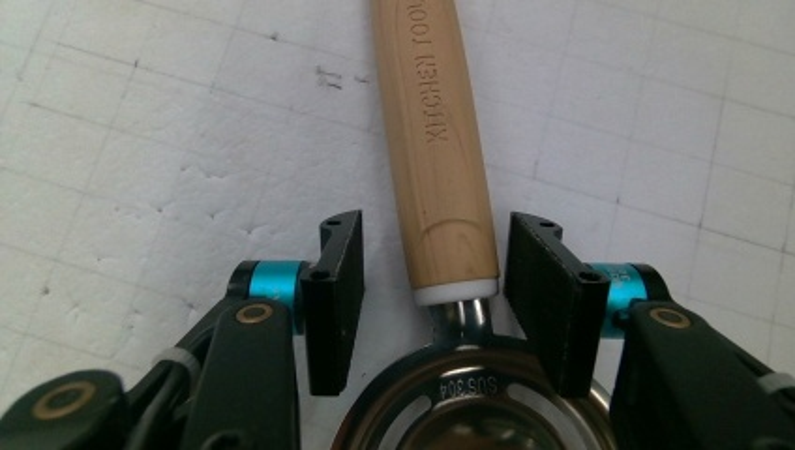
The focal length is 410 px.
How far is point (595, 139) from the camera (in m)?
0.115
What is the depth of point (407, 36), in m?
0.101
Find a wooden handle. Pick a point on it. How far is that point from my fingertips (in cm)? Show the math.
Where the fingertips would meet: pixel (432, 252), depth: about 11.4 cm
Wooden handle: pixel (434, 141), depth: about 9.5 cm
Ahead = object depth - fingertip depth = 9.5 - 11.4 = -1.9 cm
Right of the fingertips: about -0.1 cm
Down from the fingertips: about -2.7 cm
Total distance = sqrt(ahead^2 + right^2 + down^2) = sqrt((-1.9)^2 + (-0.1)^2 + (-2.7)^2) = 3.3 cm
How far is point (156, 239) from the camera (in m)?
0.110
